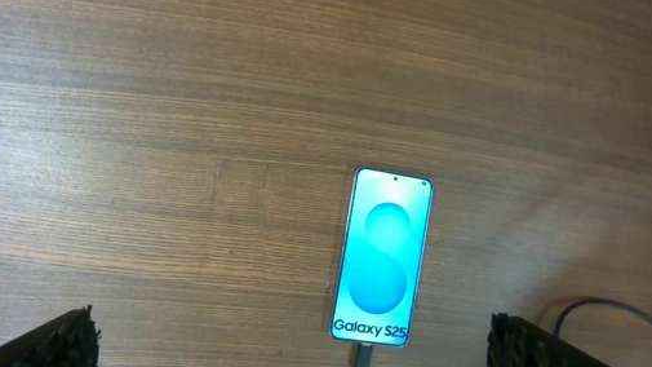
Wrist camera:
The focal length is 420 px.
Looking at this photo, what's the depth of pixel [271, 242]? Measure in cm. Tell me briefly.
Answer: From the viewpoint of this photo, pixel [271, 242] is 34.5 centimetres away.
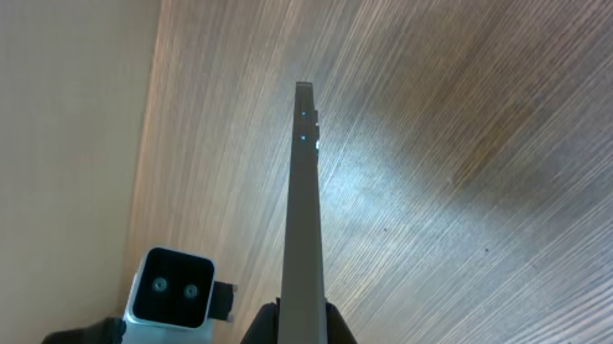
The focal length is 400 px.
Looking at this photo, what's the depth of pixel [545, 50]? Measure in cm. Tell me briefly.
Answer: From the viewpoint of this photo, pixel [545, 50] is 27.5 centimetres away.
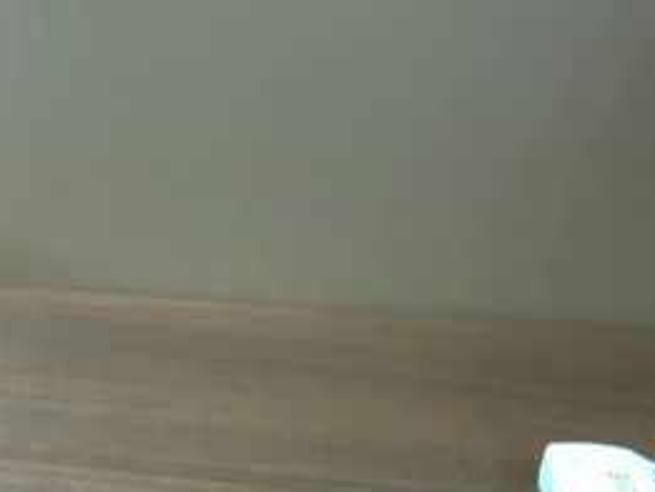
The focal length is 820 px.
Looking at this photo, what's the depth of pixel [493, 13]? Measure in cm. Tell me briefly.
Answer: From the viewpoint of this photo, pixel [493, 13] is 56.8 centimetres away.
